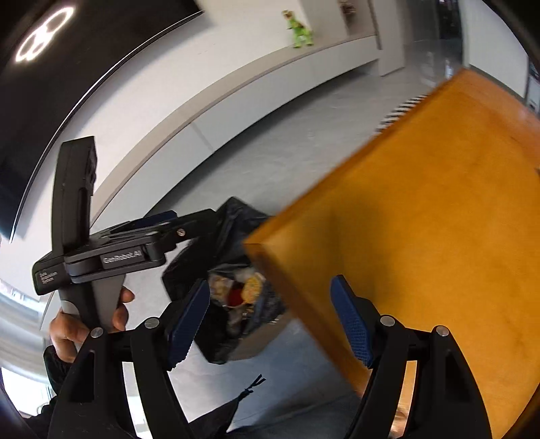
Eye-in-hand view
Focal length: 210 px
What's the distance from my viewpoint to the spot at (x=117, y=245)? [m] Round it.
Roughly 0.10m
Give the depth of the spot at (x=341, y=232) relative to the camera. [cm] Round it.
Roughly 19cm
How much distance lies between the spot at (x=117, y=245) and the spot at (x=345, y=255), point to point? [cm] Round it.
Roughly 18cm
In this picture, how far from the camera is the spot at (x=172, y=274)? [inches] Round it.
Roughly 22in
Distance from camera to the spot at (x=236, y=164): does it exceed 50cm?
Yes
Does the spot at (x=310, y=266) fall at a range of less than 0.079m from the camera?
No
